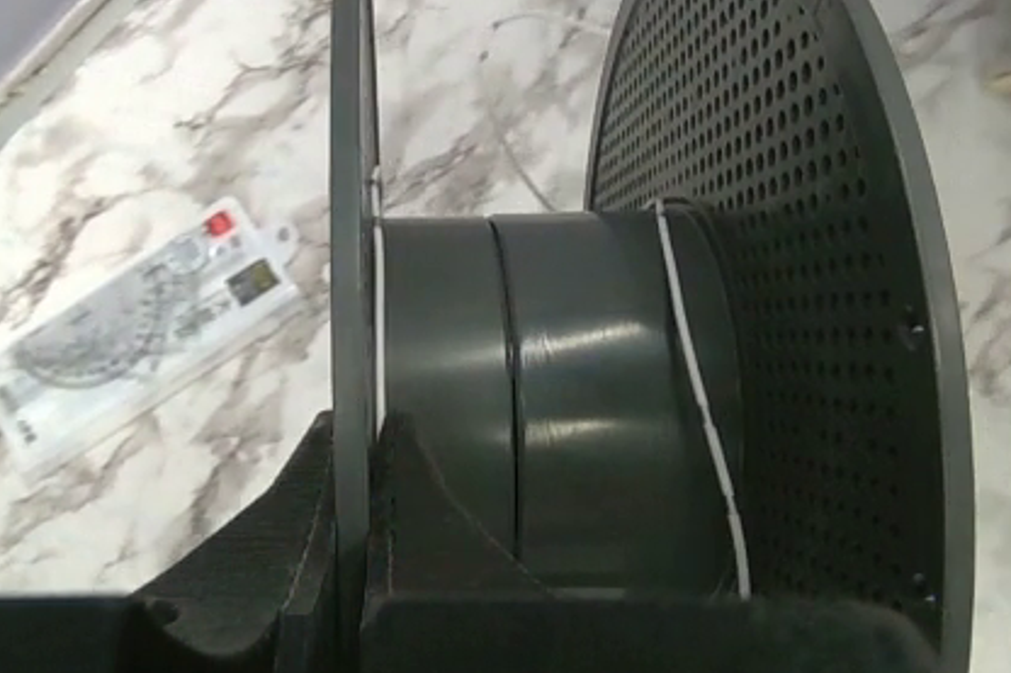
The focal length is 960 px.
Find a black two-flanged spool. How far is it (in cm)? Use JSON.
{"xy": [723, 338], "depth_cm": 15.9}
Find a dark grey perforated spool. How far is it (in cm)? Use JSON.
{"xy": [754, 100], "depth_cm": 14.7}
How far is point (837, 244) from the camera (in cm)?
12.4
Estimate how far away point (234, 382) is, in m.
0.515
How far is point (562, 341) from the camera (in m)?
0.163
